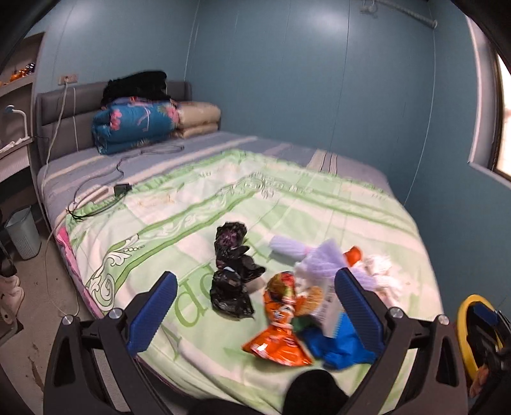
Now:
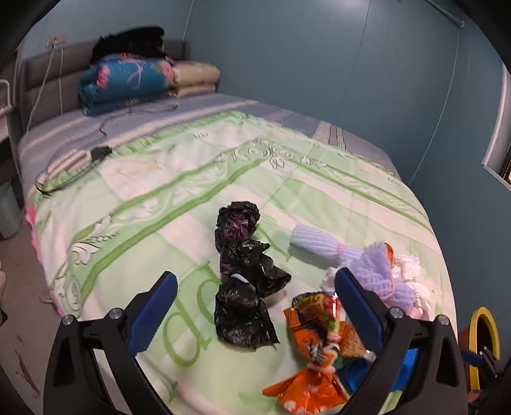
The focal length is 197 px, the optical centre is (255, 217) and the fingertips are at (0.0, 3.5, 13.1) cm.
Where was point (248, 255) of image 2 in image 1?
[233, 253]
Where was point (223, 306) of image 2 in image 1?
[216, 285]
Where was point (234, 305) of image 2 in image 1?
[223, 284]
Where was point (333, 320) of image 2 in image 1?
[285, 287]
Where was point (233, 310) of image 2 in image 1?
[223, 288]
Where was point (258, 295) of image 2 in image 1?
[242, 281]
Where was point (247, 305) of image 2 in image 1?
[231, 284]
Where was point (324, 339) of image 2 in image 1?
[281, 303]
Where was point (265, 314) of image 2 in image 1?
[245, 293]
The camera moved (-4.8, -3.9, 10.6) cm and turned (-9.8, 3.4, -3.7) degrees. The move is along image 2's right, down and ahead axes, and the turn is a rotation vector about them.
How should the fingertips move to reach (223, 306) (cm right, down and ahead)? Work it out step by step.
Same point in image 1: (216, 285)
Lens distortion: small
Corrected for the turn = (216, 285) rotated by (9.8, -3.4, 3.7) degrees = (202, 247)
Disparity in y = 247 - 306 = -59 px
Pixels from centre = 247 - 217 = 30 px
Depth = (focal length * move down - pixels from centre * move ahead) / disparity = (197 * (-3.9) - 30 * 10.6) / (-59) = (-768.3 - 318) / (-59) = -1086.3 / (-59) = 18.4 cm
Right of the camera ≈ -3.3 cm
Down from the camera ≈ 9.1 cm
From the fingertips = (right, down, depth) - fingertips = (-3.3, 9.1, 18.4) - (0.0, 3.5, 13.1) = (-3.3, 5.6, 5.3) cm
Between the fingers? no
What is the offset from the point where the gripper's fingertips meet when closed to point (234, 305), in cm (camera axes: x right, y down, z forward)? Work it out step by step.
Same point in image 1: (223, 284)
Lens distortion: small
Corrected for the turn = (223, 284) rotated by (9.8, -3.4, 3.7) degrees = (209, 246)
Disparity in y = 246 - 305 = -59 px
Pixels from centre = 246 - 217 = 29 px
Depth = (focal length * move down - pixels from centre * move ahead) / disparity = (197 * (-3.9) - 29 * 10.6) / (-59) = (-768.3 - 307.4) / (-59) = -1075.7 / (-59) = 18.2 cm
Right of the camera ≈ -2.1 cm
Down from the camera ≈ 8.9 cm
From the fingertips = (right, down, depth) - fingertips = (-2.1, 8.9, 18.2) - (0.0, 3.5, 13.1) = (-2.1, 5.4, 5.1) cm
Between the fingers? no
